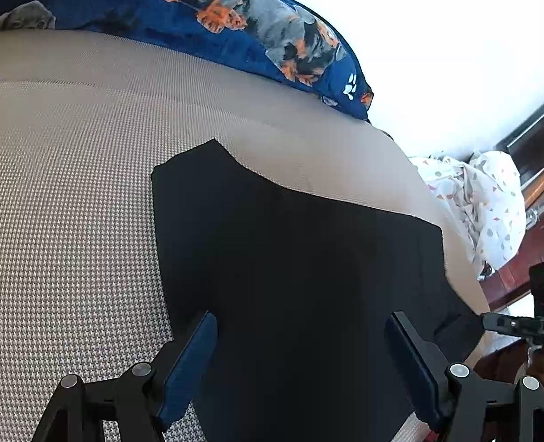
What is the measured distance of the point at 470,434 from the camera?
0.04 metres

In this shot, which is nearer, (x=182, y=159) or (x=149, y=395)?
(x=149, y=395)

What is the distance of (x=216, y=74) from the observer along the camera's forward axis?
1.181 feet

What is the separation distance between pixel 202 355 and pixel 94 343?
0.07 m

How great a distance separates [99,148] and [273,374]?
0.21 meters

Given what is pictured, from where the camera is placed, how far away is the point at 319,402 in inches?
5.91

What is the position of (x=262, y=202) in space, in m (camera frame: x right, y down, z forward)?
(-0.008, -0.016, 0.231)

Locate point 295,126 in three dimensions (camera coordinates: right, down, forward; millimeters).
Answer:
(34, -144, 394)

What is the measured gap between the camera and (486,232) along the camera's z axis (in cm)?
80.2

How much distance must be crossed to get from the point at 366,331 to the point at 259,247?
0.11 m

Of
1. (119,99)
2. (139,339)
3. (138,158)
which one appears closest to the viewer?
(139,339)

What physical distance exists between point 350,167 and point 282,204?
22.4 centimetres

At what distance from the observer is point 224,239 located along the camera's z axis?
0.625 ft

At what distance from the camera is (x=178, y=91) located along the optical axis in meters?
0.28

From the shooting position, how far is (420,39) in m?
0.55

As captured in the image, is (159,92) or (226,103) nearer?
(159,92)

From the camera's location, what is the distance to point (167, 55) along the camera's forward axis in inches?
12.68

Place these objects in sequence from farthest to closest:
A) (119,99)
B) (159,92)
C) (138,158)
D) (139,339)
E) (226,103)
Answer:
(226,103), (159,92), (119,99), (138,158), (139,339)

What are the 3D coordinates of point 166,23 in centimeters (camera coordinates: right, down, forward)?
(-16.2, -29.1, 30.3)

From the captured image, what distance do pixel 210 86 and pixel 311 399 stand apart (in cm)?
36.3

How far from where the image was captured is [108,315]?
124 millimetres

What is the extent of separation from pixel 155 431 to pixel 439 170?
113.6 centimetres

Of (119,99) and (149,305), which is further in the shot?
(119,99)
